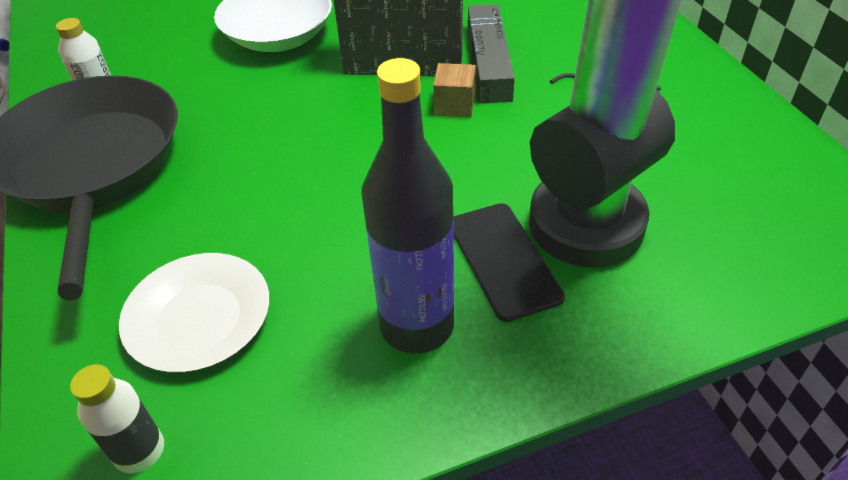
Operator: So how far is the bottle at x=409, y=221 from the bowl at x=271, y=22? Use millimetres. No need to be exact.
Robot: Measured point to point, the bottle at x=409, y=221 and the bowl at x=271, y=22 are 686mm apart.
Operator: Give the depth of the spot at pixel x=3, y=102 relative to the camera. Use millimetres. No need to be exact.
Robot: The spot at pixel x=3, y=102 appears at a camera distance of 1807mm.
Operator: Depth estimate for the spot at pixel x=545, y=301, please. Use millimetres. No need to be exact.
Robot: The spot at pixel x=545, y=301 has a depth from the camera of 735mm.
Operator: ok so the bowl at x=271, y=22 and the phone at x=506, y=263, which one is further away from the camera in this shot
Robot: Checking the bowl at x=271, y=22 against the phone at x=506, y=263, the farther from the camera turns out to be the bowl.
